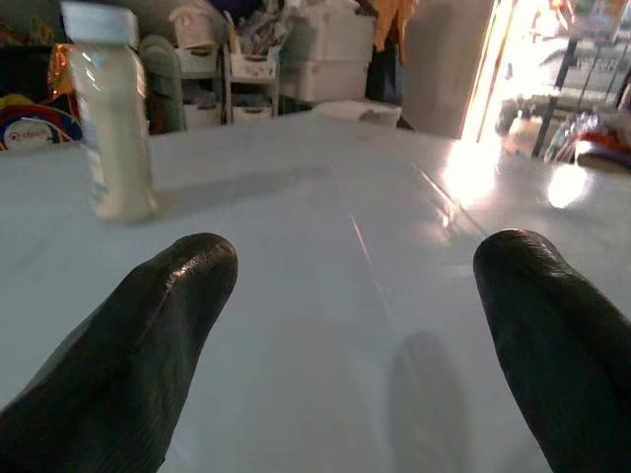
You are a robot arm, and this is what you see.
(1) Depth-wise, which is further back, the spot at x=214, y=279 or the spot at x=558, y=381?
Solution: The spot at x=214, y=279.
(2) Depth reading at the spot at x=201, y=275? Measure in centimeters.
Solution: Approximately 8.5cm.
(3) I'd like to know which is nearer the camera: the spot at x=614, y=263 or the spot at x=161, y=254.
Solution: The spot at x=161, y=254.
(4) Along the viewing direction, how far away is the spot at x=575, y=298? Measure in centimeters.
Solution: Approximately 7.0cm.
(5) Estimate how far from the lens the spot at x=293, y=241 is. Measure in centimeters.
Solution: Approximately 28.4cm.
(6) Length of the straight line joining the spot at x=293, y=241 and the spot at x=558, y=381? Measure in centimeters.
Solution: Approximately 22.5cm.
(7) Straight-line distance, the spot at x=161, y=254 to the spot at x=614, y=263? Measure in centimeters.
Solution: Approximately 35.5cm.
(8) Find the distance between the spot at x=214, y=279 and the spot at x=575, y=298. Measure in centimeters.
Solution: Approximately 7.2cm.
